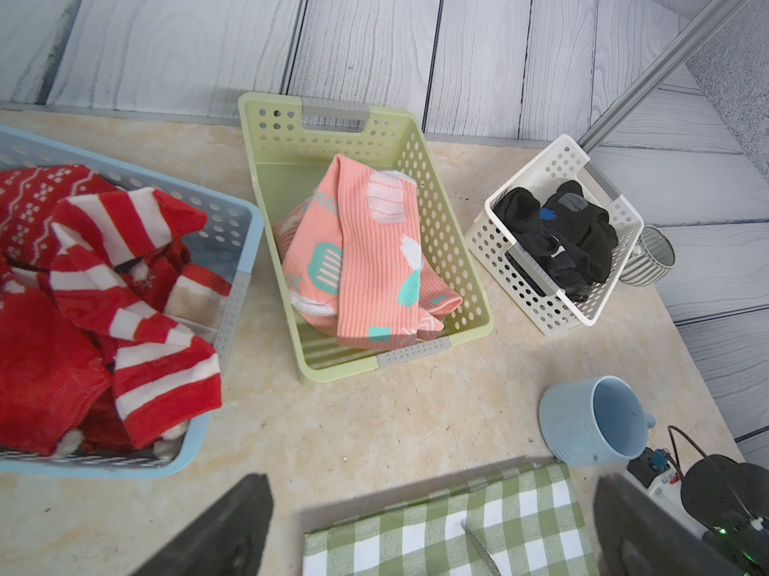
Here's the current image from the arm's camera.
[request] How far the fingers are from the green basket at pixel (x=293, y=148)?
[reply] Approximately 41.6 cm
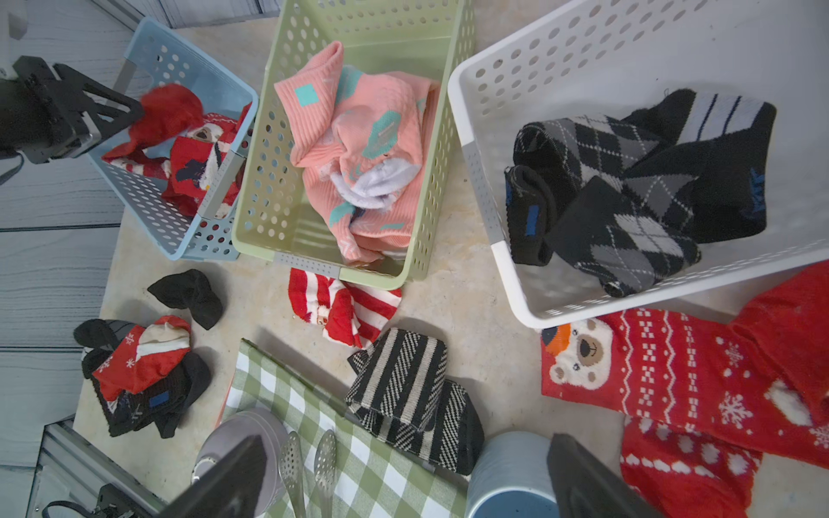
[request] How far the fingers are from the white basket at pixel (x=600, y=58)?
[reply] Approximately 34.1 cm
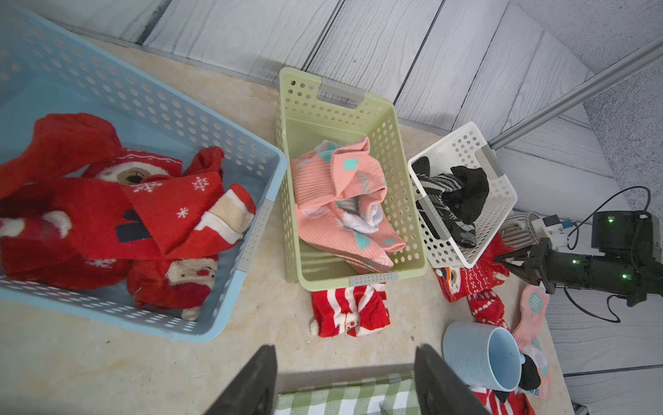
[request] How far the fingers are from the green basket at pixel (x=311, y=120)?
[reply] Approximately 38.6 cm
